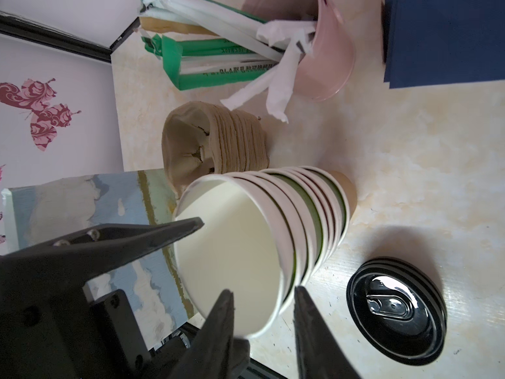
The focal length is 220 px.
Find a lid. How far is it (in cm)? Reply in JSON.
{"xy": [395, 303], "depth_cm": 23.9}
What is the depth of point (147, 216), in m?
0.31
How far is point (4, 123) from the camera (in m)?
0.53
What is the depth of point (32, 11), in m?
0.52
